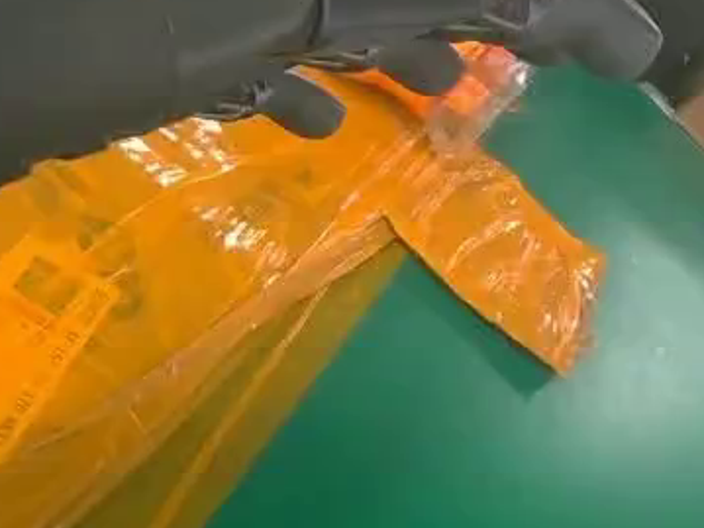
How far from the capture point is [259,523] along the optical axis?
0.29 metres

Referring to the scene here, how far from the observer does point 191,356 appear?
0.32 metres

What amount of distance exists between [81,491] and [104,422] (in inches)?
0.97

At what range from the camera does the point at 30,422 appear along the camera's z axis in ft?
0.88

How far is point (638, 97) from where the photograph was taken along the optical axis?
2.580 ft

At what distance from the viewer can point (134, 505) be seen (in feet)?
0.90

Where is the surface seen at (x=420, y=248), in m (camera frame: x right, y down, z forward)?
(0.036, -0.008, 0.433)

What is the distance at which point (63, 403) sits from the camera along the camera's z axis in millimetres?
277

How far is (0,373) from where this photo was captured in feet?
0.89

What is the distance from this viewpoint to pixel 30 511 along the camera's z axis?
0.25m

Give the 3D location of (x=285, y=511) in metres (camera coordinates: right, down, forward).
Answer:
(-0.023, 0.088, 0.301)

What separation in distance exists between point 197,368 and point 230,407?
19mm

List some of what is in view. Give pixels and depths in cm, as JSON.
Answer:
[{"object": "crinkled sheet", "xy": [155, 287], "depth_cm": 32.3}]
